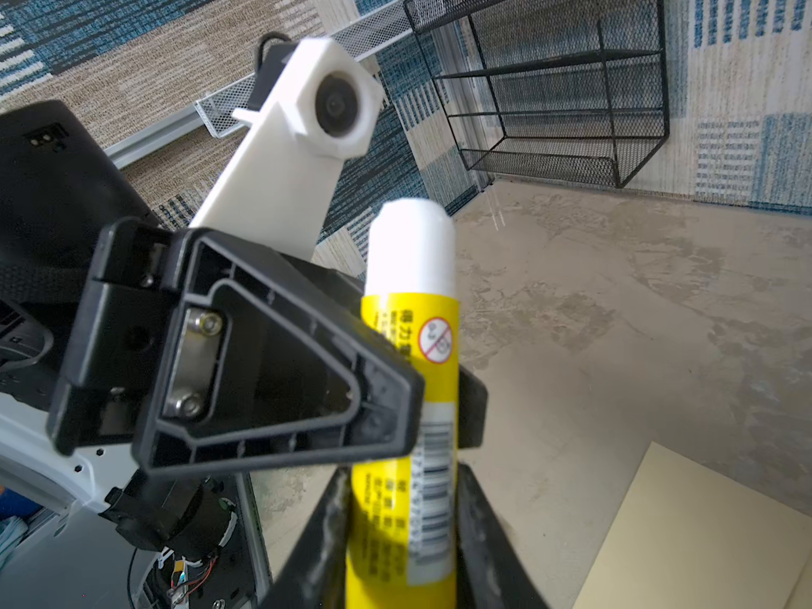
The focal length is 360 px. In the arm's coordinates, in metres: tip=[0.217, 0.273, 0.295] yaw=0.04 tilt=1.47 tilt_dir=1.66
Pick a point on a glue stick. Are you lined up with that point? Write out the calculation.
Glue stick: at (403, 491)
Going straight down, the gripper lands at: (398, 490)
Error right in the picture: about 0.009 m
Error up in the picture: about -0.010 m
Picture right, in the arm's axes = (cos(yaw), sin(yaw)) = (cos(0.04), sin(0.04)) = (0.999, 0.040)
Picture up, in the arm's axes = (-sin(yaw), cos(yaw)) = (-0.040, 0.999)
Move = error right * picture right + error up * picture up = 0.009 * (0.999, 0.040) + (-0.010) * (-0.040, 0.999) = (0.009, -0.010) m
New position = tip + move = (0.217, 0.273) + (0.009, -0.010) = (0.226, 0.263) m
Length of the move = sqrt(0.009^2 + (-0.010)^2) = 0.013 m
Lined up (within 0.02 m)? 0.013 < 0.02, so yes
